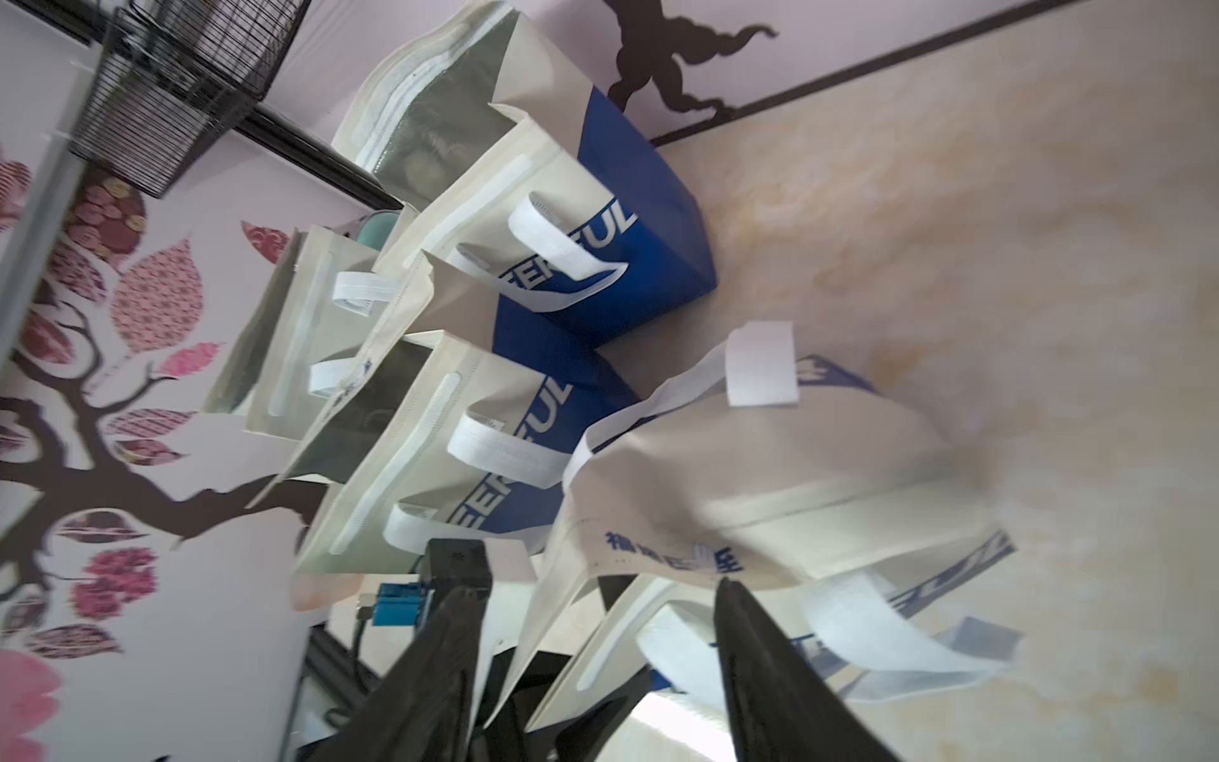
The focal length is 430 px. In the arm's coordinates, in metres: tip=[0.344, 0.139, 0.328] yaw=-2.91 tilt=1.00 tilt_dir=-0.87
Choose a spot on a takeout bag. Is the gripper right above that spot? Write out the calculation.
Takeout bag: at (463, 93)
Spot straight below the gripper: (832, 569)
Offset right in the picture ≈ -0.155 m
Offset up in the picture ≈ 0.314 m
Picture right, in the arm's axes = (cos(yaw), sin(yaw)) = (cos(-2.91), sin(-2.91)) = (-0.973, -0.230)
Picture up, in the arm's axes = (-sin(yaw), cos(yaw)) = (0.230, -0.973)
Move = offset right × picture right + offset up × picture up = -0.155 × (-0.973, -0.230) + 0.314 × (0.230, -0.973) = (0.223, -0.270) m
Target = tip + move = (0.344, 0.139) + (0.223, -0.270) = (0.567, -0.131) m
Length of the move = √(0.223² + (-0.270)²) = 0.350 m
Lined up (within 0.02 m)? 0.350 ≥ 0.02, so no
